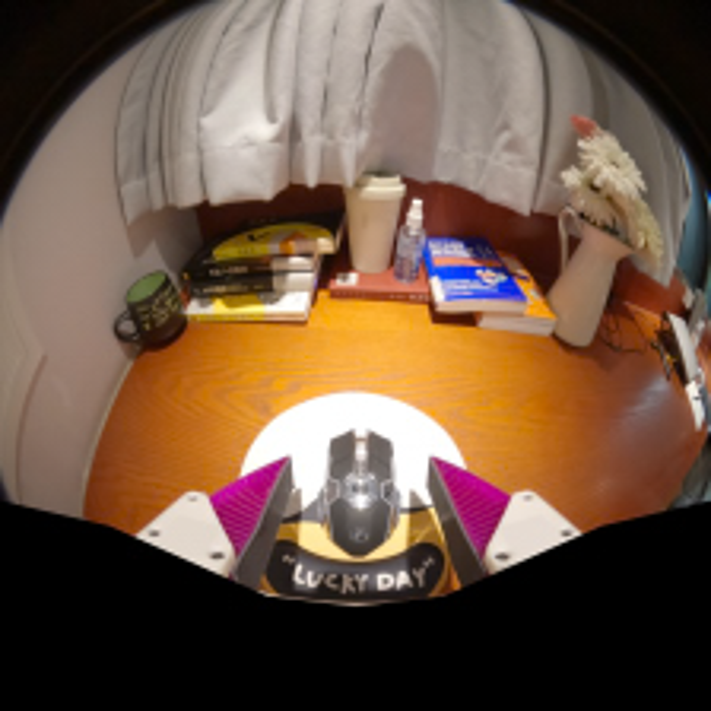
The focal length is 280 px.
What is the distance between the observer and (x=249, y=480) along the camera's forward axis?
121 mm

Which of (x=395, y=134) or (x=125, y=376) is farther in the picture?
(x=125, y=376)

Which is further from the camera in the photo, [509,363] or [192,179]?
[509,363]

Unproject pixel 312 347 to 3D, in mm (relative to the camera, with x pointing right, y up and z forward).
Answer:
(-59, 10, 375)

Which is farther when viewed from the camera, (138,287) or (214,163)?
(138,287)

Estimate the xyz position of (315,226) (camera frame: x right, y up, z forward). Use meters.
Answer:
(-0.068, 0.215, 0.430)

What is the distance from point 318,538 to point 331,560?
2.6 centimetres

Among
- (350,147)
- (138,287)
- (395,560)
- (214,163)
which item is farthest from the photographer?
(138,287)

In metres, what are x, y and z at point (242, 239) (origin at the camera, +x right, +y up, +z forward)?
(-0.193, 0.196, 0.418)

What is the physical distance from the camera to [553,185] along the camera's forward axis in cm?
29.7

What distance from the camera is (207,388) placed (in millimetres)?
325

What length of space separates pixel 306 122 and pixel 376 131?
0.097 metres

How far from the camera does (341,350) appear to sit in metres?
0.372

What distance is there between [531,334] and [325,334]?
0.339 m

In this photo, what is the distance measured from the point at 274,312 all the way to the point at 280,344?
0.051m

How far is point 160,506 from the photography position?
213mm

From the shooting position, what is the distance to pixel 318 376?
342 mm

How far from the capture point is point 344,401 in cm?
31.5

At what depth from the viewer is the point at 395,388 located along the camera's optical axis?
330 mm

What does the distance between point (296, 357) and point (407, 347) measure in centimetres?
15.1

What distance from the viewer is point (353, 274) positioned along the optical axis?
45.3cm

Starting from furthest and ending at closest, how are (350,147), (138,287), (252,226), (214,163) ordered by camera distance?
(252,226) → (138,287) → (350,147) → (214,163)

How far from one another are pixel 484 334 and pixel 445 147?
0.329m
